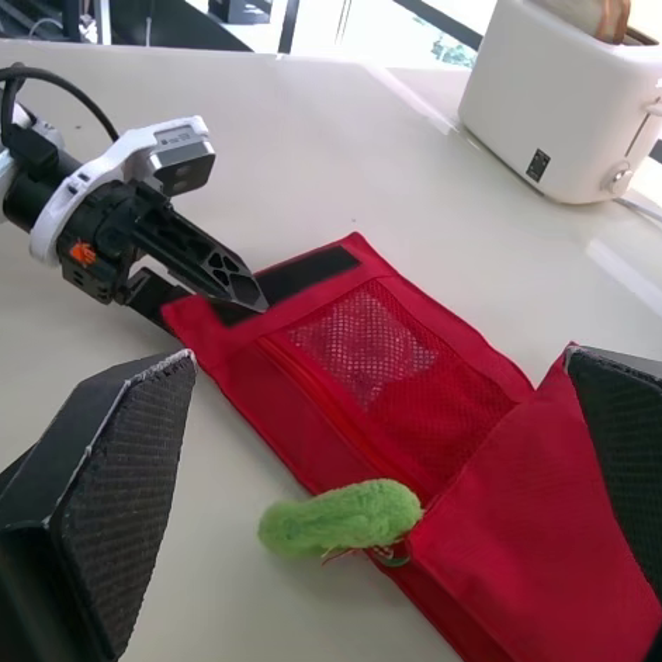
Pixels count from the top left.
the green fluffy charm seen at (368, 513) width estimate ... 2.6 centimetres
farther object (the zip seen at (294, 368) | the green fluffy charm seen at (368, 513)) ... The zip
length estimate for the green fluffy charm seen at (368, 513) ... 7.4 centimetres
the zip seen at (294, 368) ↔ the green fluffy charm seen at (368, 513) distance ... 11.3 centimetres
